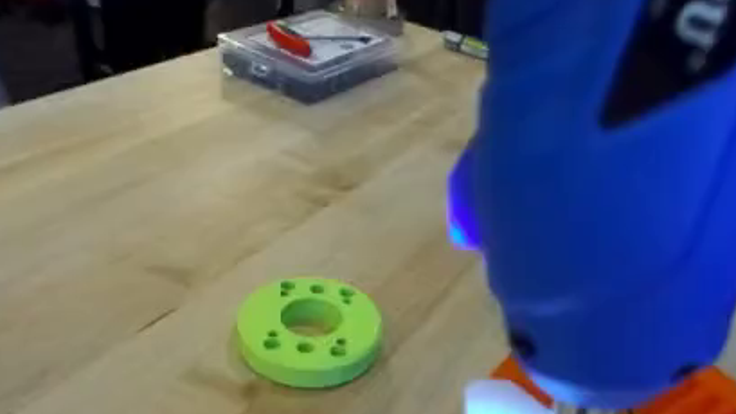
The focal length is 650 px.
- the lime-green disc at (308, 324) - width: 8.3 centimeters
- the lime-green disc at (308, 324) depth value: 41.5 centimeters
